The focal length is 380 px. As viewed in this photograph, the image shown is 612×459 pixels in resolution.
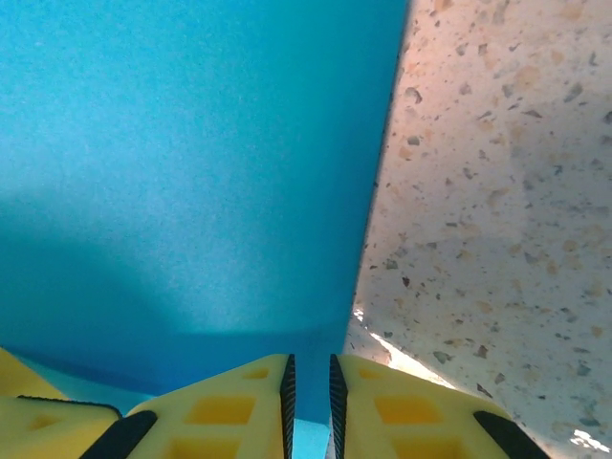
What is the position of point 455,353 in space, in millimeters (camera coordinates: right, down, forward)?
(37, 30, 93)

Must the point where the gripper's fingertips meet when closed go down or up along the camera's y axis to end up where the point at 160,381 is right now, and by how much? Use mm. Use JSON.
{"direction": "down", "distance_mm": 22}

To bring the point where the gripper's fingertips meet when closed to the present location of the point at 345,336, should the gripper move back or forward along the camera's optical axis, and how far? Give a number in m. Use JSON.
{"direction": "forward", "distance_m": 0.017}

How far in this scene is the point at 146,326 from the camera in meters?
0.128

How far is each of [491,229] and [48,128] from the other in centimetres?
13.4

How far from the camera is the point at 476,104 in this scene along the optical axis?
8.1 centimetres

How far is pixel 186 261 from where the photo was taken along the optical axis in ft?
0.384

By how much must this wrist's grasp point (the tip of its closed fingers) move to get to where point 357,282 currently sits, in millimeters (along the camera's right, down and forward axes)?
(13, -21, 13)

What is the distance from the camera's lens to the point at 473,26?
0.259ft

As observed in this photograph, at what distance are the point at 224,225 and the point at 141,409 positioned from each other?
0.057m

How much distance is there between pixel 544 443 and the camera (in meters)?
0.086

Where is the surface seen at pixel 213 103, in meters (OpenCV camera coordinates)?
(-0.025, -0.035, 0.101)

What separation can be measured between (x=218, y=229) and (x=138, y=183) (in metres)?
0.030

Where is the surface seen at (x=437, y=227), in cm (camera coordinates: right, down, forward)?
(3.1, -0.2, 9.1)

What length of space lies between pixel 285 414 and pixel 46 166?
11.1 cm

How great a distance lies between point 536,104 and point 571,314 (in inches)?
1.74

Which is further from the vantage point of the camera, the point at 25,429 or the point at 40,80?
the point at 40,80

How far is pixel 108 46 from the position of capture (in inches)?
4.17

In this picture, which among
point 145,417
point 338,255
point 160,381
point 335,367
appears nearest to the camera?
point 145,417

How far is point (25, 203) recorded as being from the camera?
0.128m

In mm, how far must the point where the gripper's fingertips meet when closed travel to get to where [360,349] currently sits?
21

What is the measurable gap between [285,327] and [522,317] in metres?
0.064

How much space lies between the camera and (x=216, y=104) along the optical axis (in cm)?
10.1

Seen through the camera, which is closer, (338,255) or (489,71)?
(489,71)

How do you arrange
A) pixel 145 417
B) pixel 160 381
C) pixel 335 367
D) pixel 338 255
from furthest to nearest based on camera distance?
pixel 160 381 > pixel 338 255 > pixel 335 367 > pixel 145 417

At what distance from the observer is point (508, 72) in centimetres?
7.7

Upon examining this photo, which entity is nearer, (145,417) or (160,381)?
(145,417)
